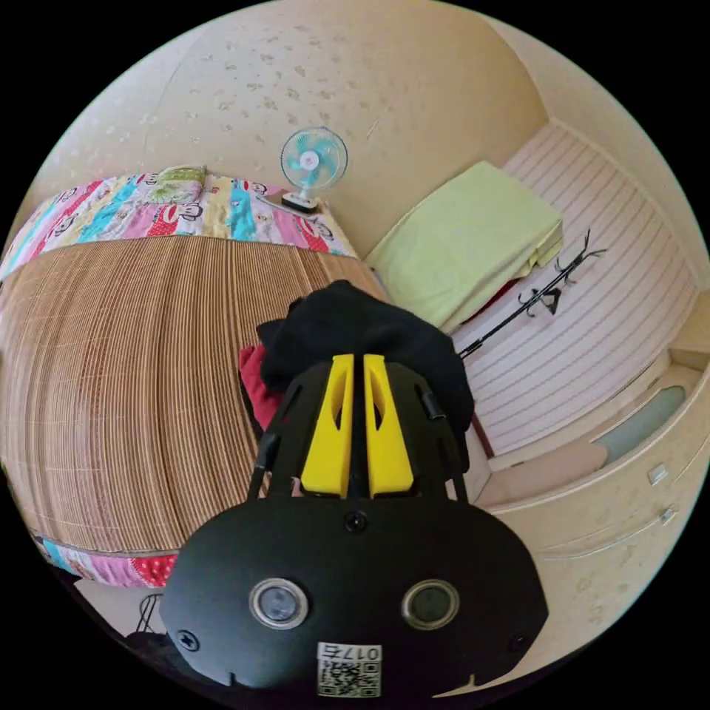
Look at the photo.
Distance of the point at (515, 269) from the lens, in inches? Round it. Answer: approximately 48 inches
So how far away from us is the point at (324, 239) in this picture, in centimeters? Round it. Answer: approximately 92 centimeters
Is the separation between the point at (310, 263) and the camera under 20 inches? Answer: no
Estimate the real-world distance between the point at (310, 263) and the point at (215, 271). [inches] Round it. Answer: approximately 14 inches
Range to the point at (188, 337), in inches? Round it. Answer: approximately 15 inches
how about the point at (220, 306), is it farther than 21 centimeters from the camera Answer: yes
